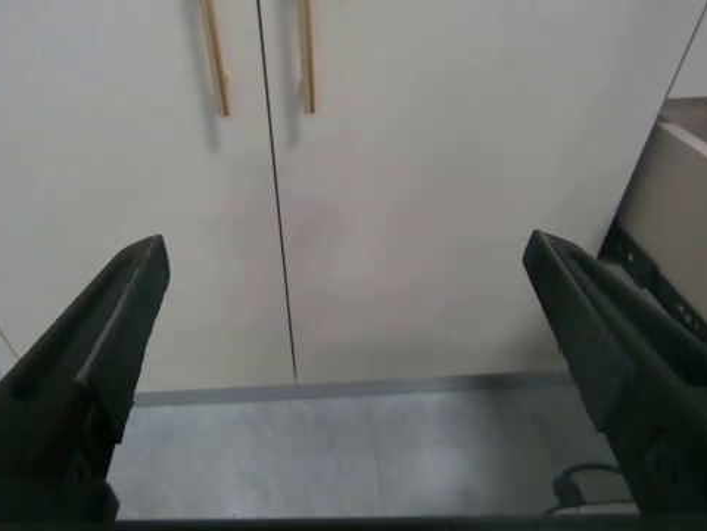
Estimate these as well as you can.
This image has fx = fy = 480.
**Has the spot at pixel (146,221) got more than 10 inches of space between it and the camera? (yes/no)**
yes

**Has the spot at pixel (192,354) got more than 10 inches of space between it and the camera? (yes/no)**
yes

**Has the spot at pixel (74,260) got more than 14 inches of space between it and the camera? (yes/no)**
yes

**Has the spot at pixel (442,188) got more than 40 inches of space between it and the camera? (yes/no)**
no

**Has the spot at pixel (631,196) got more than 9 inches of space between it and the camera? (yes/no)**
yes

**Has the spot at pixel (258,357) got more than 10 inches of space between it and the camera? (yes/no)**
yes

